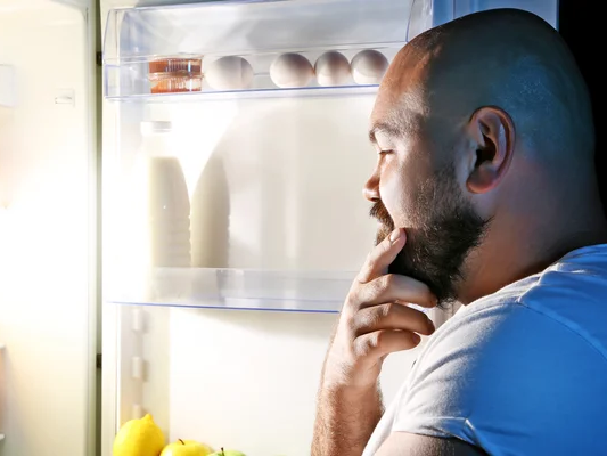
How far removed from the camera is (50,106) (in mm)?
1619

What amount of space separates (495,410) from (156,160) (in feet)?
3.58

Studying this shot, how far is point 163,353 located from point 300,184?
413 mm

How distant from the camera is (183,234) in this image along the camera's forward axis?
1.52 metres

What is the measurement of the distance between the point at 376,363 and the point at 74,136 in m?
0.91

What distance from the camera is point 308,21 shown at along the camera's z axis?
147 cm

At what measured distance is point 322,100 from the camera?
4.84ft

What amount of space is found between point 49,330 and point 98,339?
0.10 m

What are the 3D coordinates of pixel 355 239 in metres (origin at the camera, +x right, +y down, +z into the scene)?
(0.09, 0.02, 1.48)

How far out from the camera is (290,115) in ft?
4.91

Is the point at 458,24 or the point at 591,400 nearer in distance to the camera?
the point at 591,400

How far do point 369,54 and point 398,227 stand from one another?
2.09 feet

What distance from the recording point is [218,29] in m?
1.52

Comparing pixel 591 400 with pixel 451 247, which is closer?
pixel 591 400

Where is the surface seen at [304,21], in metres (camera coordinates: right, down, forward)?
(0.00, -0.36, 1.47)

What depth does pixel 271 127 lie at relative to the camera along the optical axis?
59.3 inches

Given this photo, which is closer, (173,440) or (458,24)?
(458,24)

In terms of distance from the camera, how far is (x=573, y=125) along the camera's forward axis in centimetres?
75

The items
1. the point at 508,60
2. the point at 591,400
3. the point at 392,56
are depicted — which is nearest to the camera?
the point at 591,400

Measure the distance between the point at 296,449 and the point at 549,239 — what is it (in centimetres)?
93

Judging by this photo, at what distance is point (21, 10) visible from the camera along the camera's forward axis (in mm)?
1599

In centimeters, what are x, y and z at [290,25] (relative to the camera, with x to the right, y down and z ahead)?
(-2, -36, 148)

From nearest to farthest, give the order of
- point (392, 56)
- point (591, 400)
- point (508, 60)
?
1. point (591, 400)
2. point (508, 60)
3. point (392, 56)
